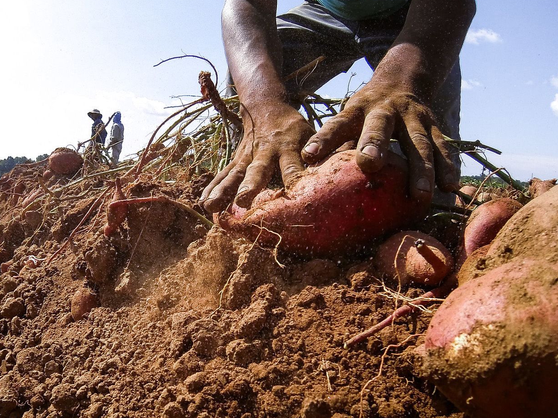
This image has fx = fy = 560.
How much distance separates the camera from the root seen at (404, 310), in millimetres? 435 mm
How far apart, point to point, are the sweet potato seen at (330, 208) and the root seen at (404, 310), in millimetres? 105 mm
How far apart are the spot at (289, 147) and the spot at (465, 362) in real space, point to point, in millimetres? 275 mm
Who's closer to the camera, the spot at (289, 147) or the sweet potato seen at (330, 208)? the sweet potato seen at (330, 208)
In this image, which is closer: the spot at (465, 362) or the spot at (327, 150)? the spot at (465, 362)
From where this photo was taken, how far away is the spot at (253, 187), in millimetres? 532 mm
